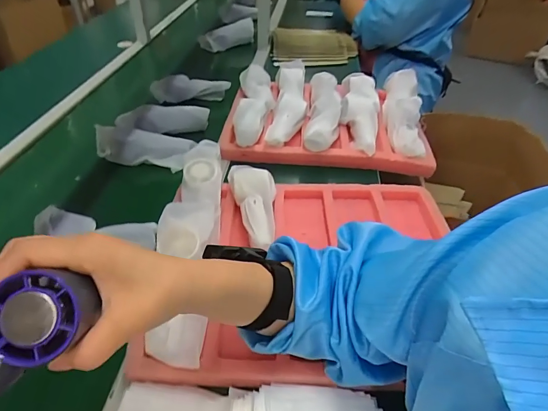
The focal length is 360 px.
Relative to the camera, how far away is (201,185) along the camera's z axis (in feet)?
1.803

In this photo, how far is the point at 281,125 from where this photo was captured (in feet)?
2.407

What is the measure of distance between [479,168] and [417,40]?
51.0 cm

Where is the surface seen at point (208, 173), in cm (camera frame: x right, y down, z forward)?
(-10.6, -5.1, 56.8)

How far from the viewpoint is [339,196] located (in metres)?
0.622

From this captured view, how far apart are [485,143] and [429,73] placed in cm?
31.3

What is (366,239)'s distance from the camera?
1.250 feet

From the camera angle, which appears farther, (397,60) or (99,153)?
(397,60)

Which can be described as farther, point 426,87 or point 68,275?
point 426,87

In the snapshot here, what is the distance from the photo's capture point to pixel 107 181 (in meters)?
0.689

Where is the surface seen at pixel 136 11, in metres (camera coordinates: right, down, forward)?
(-0.454, -0.636, 1.159)

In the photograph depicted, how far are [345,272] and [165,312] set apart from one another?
7.10 inches

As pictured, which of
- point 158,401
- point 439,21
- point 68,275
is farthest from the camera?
point 439,21

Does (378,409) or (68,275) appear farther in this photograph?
(378,409)

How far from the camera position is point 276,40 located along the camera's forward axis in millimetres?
1232

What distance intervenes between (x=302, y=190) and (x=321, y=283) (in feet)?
0.945

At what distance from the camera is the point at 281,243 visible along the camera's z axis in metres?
0.408

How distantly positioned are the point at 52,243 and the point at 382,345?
0.250m

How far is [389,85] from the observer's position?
84.3 centimetres

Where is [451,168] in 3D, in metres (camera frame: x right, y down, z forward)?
(0.651, -0.137, 1.354)

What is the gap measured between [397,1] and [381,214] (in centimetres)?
83.3

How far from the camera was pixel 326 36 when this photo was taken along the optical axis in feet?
3.845

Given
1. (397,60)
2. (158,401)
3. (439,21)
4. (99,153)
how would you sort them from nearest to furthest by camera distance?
(158,401) → (99,153) → (439,21) → (397,60)
